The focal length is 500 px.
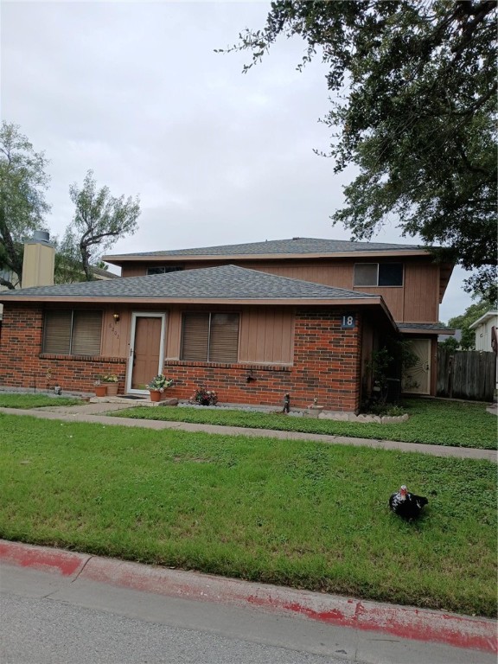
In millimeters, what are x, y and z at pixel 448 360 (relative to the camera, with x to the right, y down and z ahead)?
(7050, 1025, 17594)

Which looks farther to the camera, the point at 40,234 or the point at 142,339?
the point at 40,234

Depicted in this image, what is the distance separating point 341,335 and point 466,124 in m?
4.58

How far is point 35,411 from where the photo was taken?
361 inches

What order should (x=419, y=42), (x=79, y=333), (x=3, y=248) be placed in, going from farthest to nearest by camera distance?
(x=3, y=248) → (x=79, y=333) → (x=419, y=42)

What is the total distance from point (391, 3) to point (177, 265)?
543 inches

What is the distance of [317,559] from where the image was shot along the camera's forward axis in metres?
3.54

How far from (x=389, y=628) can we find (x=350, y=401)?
761 cm

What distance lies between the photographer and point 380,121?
7648 millimetres

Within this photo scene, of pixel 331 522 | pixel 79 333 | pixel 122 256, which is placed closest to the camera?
pixel 331 522

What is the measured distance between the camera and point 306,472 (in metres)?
5.36

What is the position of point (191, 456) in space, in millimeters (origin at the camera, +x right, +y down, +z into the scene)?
(-691, 1492, 5980)

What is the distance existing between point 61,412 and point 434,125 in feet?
27.0

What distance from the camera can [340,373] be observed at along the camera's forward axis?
10578 mm

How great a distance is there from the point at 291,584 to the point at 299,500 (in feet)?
4.08

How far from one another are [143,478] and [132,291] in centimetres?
801

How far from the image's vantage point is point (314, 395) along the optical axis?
1074 cm

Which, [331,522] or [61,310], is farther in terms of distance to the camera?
[61,310]

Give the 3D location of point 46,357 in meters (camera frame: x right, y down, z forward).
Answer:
(-5.28, 0.66, 12.95)

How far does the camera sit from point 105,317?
1260cm

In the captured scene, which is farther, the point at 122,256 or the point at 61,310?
the point at 122,256

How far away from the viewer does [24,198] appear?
25.0 meters

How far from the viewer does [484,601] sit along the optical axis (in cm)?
309
